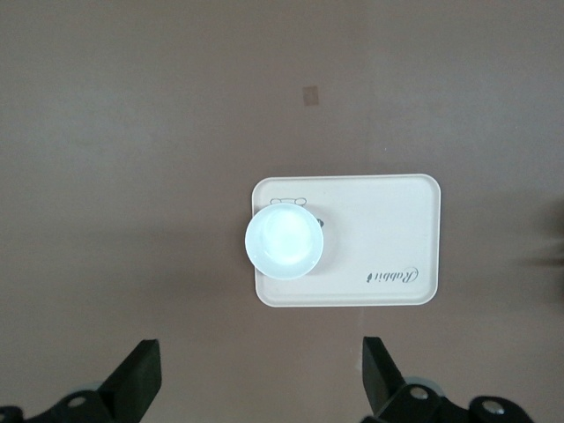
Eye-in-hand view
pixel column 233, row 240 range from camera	23 inches
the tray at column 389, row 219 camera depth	22 inches
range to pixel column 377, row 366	5 inches
